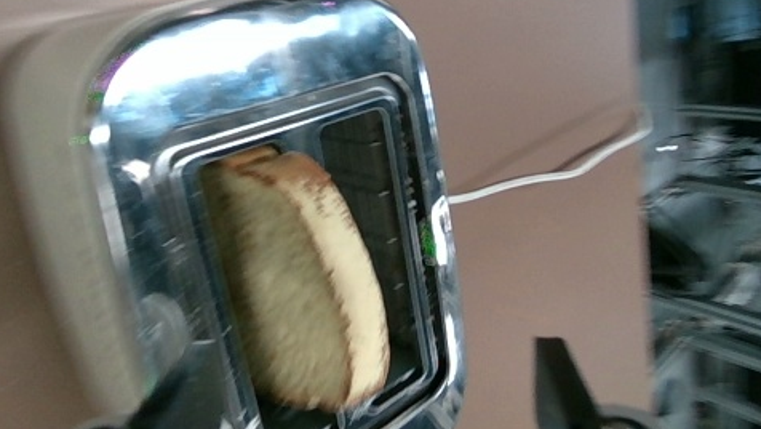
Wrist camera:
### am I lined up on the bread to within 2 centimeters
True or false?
False

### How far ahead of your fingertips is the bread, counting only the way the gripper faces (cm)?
The bread is 5.9 centimeters ahead.

